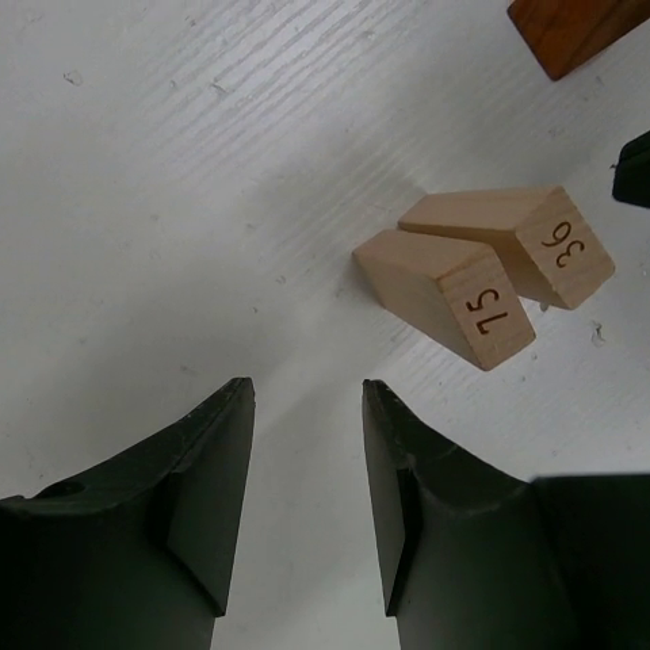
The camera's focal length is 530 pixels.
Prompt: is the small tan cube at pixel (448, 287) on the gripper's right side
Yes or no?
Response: yes

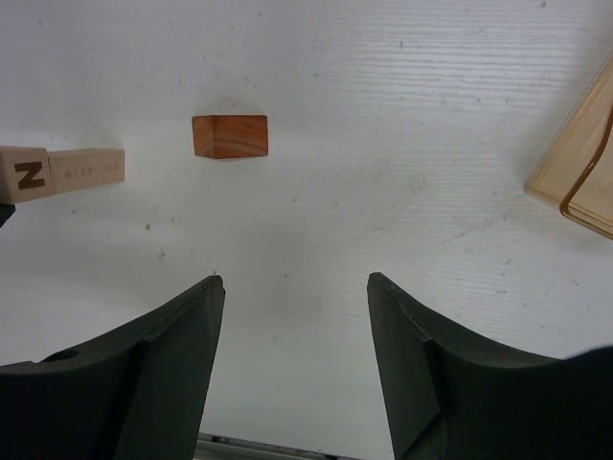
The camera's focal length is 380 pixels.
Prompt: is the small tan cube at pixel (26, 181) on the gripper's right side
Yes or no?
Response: no

